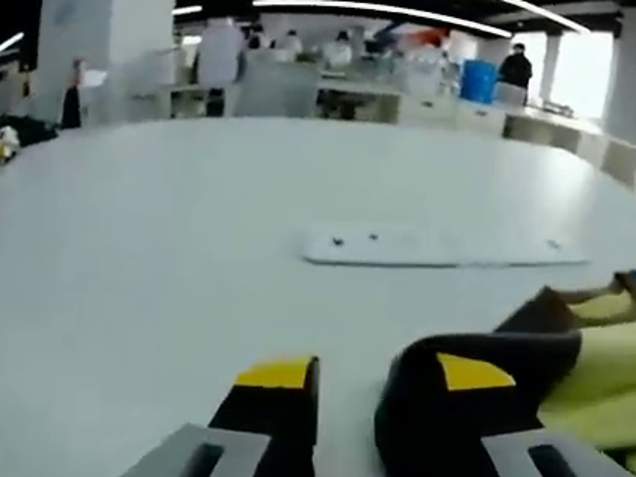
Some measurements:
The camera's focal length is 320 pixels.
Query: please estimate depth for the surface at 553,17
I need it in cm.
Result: I'd say 328.2 centimeters.
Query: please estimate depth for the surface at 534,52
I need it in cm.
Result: I'd say 427.2 centimeters.
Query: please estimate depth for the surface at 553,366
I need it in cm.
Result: I'd say 10.7 centimeters.
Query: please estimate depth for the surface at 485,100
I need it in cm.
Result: I'd say 207.3 centimeters.
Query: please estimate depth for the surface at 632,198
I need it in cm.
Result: I'd say 43.0 centimeters.
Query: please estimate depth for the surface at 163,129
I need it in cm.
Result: I'd say 69.2 centimeters.
